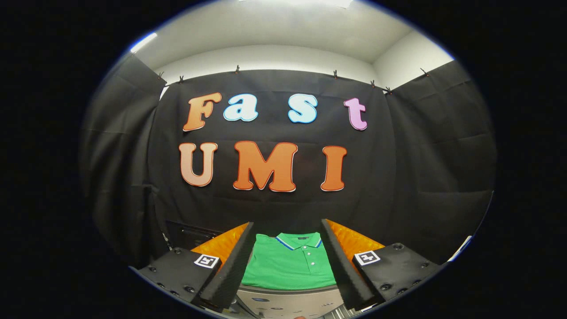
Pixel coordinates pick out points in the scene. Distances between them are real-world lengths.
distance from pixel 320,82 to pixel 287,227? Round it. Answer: About 117 cm.
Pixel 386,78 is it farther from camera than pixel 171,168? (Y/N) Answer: Y
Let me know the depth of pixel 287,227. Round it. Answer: Pixel 287,227 sits about 81 cm away.
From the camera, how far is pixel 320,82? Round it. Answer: Close to 87 cm.
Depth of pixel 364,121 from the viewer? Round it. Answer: It's roughly 87 cm from the lens.
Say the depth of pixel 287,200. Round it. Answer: Looks like 81 cm.
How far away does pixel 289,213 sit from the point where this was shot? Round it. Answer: Somewhere near 81 cm.
